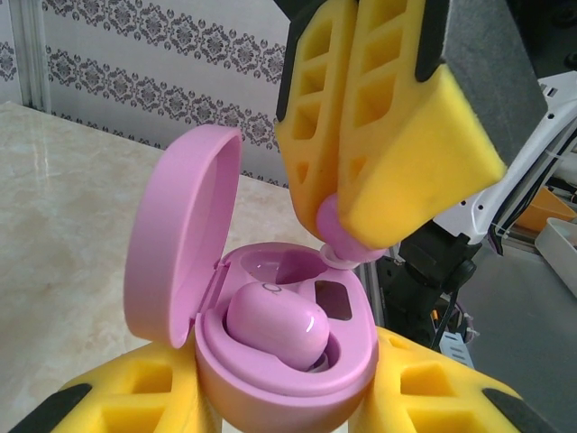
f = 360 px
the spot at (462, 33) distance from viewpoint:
6.8 centimeters
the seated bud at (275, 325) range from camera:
6.7 centimeters
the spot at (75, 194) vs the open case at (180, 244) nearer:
the open case at (180, 244)
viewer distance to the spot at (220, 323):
7.2 centimeters
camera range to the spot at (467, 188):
8.0 centimeters
